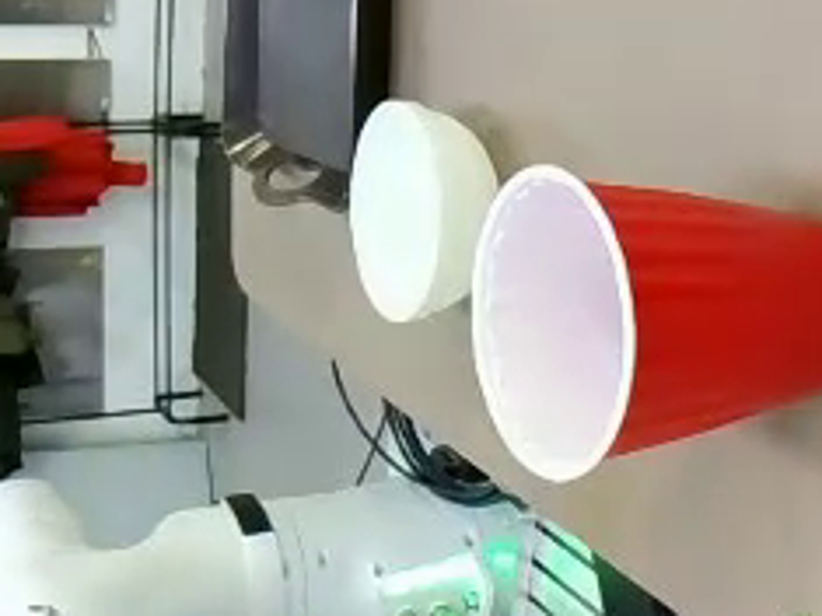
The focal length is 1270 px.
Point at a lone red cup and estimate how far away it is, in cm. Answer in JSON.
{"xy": [655, 323], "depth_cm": 35.3}
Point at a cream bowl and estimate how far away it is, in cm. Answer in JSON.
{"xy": [424, 211], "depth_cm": 61.0}
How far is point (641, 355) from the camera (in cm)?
35.1
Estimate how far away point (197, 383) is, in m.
4.453
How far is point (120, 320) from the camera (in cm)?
432.5
